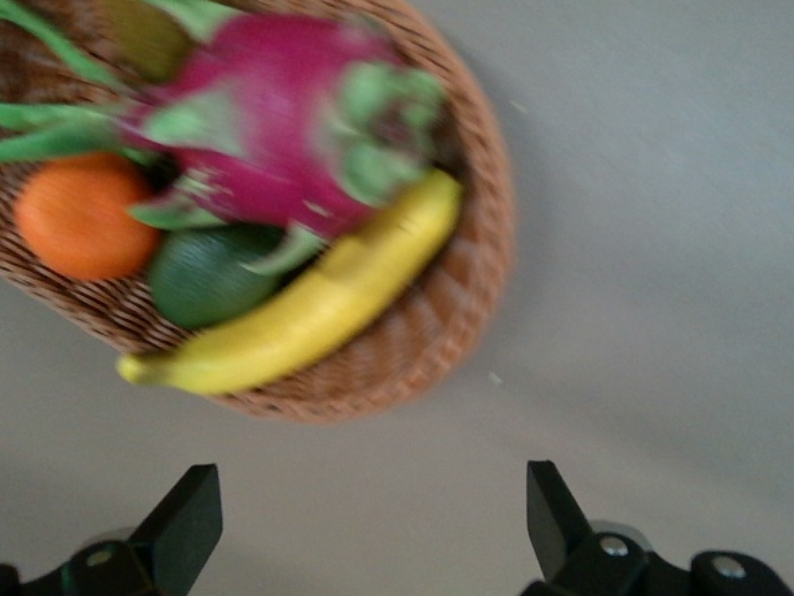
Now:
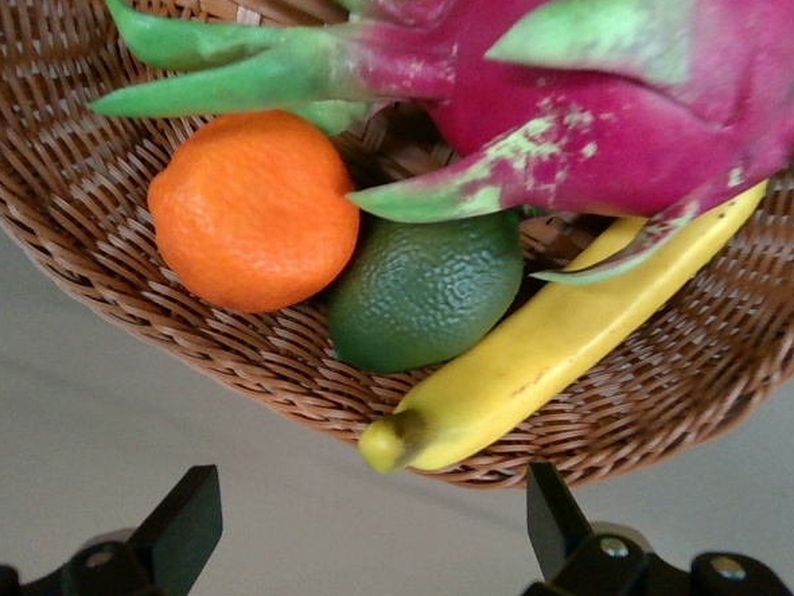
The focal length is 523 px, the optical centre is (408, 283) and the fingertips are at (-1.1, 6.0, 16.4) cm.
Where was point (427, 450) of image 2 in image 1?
[177, 375]
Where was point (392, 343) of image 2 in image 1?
[180, 308]
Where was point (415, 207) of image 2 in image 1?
[158, 219]
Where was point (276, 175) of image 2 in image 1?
[86, 196]
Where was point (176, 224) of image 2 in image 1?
[22, 224]
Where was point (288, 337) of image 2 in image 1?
[137, 301]
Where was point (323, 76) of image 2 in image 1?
[95, 139]
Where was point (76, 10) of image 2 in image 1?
out of view
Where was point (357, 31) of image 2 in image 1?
[120, 110]
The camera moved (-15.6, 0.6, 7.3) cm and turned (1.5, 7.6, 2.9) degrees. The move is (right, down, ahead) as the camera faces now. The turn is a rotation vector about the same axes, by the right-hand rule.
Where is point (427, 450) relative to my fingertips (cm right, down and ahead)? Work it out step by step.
Match in image 1: (177, 375)
Lens distortion: small
Without the rotation = (177, 375) rotated by (-1.5, -7.6, -2.9) degrees = (93, 411)
Shift in x = 93 - 427 = -334 px
Pixels from centre = 93 - 408 = -315 px
Depth = (focal length × move right - pixels from centre × move ahead) / shift = (523 × (-15.6) - (-315) × 7.3) / (-334) = (-8158.8 - (-2299.5)) / (-334) = -5859.3 / (-334) = 17.5 cm
Right of the camera = (x - centre x) × depth / focal length = (427 - 408) × 17.5 / 523 = 0.6 cm
Down from the camera = (y - centre y) × depth / focal length = (450 - 283) × 17.5 / 523 = 5.6 cm
From the fingertips = (right, down, depth) - fingertips = (0.6, 5.6, 17.5) - (-1.1, 6.0, 16.4) = (1.7, -0.4, 1.1) cm
Between the fingers? maybe
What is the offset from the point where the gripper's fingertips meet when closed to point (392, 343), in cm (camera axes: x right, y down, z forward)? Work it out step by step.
Match in image 1: (180, 308)
Lens distortion: small
Without the rotation = (180, 308) rotated by (-1.5, -7.6, -2.9) degrees = (93, 338)
Shift in x = 93 - 392 = -299 px
Pixels from centre = 93 - 408 = -315 px
Depth = (focal length × move right - pixels from centre × move ahead) / shift = (523 × (-15.6) - (-315) × 7.3) / (-299) = (-8158.8 - (-2299.5)) / (-299) = -5859.3 / (-299) = 19.6 cm
Right of the camera = (x - centre x) × depth / focal length = (392 - 408) × 19.6 / 523 = -0.6 cm
Down from the camera = (y - centre y) × depth / focal length = (343 - 283) × 19.6 / 523 = 2.2 cm
From the fingertips = (right, down, depth) - fingertips = (-0.6, 2.2, 19.6) - (-1.1, 6.0, 16.4) = (0.5, -3.8, 3.2) cm
Between the fingers? no
